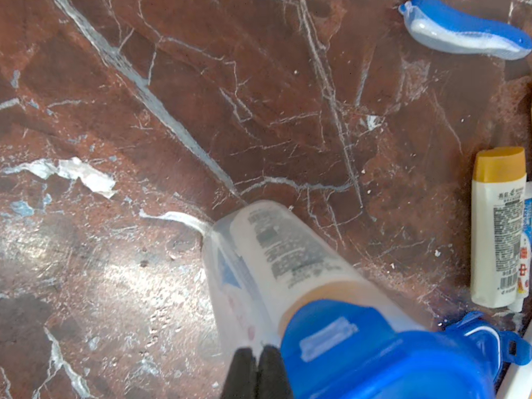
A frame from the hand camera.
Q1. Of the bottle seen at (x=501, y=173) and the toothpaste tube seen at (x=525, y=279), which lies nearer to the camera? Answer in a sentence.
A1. Of the bottle seen at (x=501, y=173) and the toothpaste tube seen at (x=525, y=279), the camera is closer to the bottle.

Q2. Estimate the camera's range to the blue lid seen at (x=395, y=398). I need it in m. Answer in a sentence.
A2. The distance from the camera to the blue lid seen at (x=395, y=398) is 0.097m.

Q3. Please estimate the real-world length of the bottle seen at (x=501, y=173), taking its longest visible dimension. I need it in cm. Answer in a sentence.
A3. The span of the bottle seen at (x=501, y=173) along its longest direction is 12.0cm.

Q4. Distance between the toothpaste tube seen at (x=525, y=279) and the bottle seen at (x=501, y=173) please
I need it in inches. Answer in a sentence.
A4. The distance from the toothpaste tube seen at (x=525, y=279) to the bottle seen at (x=501, y=173) is 4.2in.

